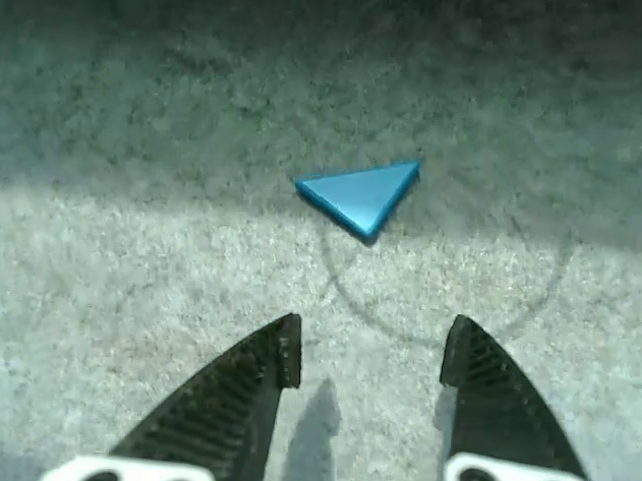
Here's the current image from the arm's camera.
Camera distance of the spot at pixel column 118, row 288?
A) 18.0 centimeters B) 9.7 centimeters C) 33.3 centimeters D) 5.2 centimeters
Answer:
A
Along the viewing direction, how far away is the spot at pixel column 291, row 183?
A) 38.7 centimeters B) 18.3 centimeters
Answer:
B
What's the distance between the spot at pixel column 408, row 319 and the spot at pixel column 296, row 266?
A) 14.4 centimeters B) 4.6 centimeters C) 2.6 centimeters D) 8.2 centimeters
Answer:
B
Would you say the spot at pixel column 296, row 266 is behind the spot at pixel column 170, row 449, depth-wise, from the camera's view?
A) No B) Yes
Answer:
B
